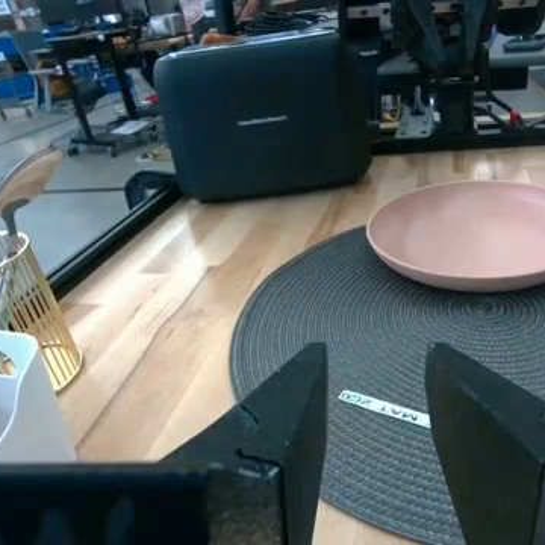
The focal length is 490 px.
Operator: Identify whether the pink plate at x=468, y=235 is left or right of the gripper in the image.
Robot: The answer is right.
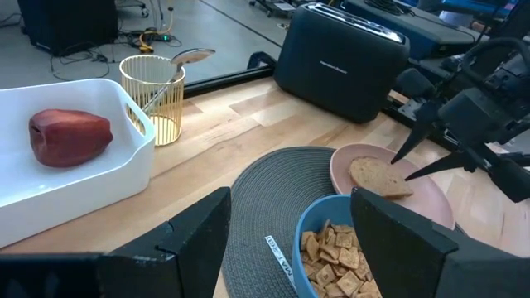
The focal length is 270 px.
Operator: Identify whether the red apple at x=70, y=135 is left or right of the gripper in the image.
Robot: The answer is left.
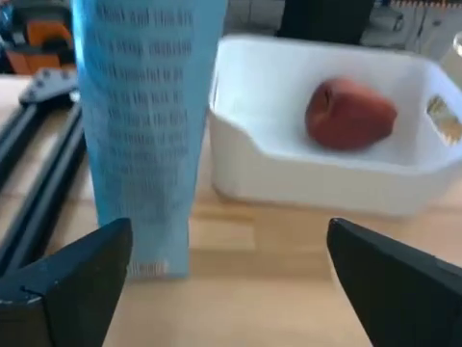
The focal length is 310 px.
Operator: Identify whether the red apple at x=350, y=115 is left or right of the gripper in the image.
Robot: The answer is right.
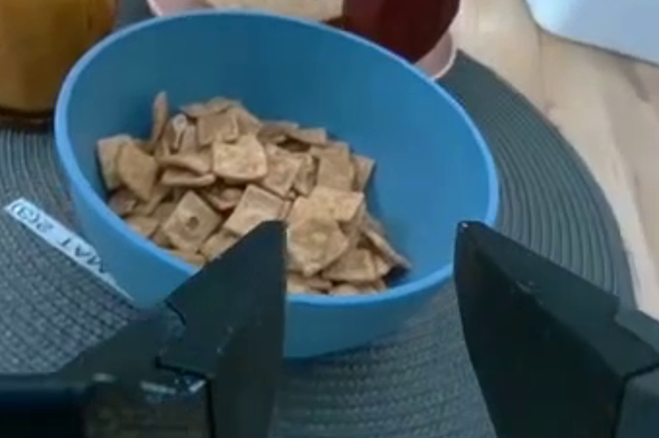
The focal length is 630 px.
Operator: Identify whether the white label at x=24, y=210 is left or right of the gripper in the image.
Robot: The answer is left.
